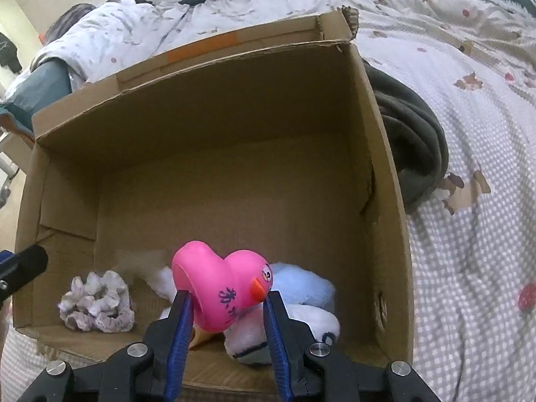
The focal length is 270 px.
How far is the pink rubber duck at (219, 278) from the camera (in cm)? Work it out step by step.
Actual size ≈ 4.0 cm
Edge pixels: (191, 241), (244, 310)
Size in the image = sqrt((244 - 191)^2 + (310 - 241)^2) = 87 px
Depth = focal length * actual size / size in the image = 270 * 4.0 / 87 = 12.4 cm
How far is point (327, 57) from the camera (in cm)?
13.4
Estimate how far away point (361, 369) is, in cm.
7.1
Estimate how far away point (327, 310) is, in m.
0.145
